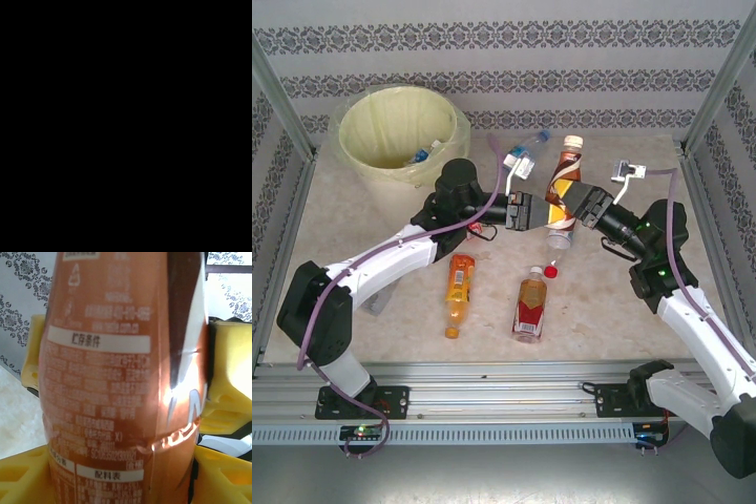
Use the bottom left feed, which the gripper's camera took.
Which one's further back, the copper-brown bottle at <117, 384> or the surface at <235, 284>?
the surface at <235, 284>
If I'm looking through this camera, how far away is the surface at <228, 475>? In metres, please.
about 0.068 metres
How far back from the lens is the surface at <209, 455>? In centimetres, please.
about 8.0 centimetres
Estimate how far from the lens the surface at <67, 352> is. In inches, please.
about 1.9 inches
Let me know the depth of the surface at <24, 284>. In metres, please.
about 0.507 metres
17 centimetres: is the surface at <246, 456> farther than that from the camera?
yes
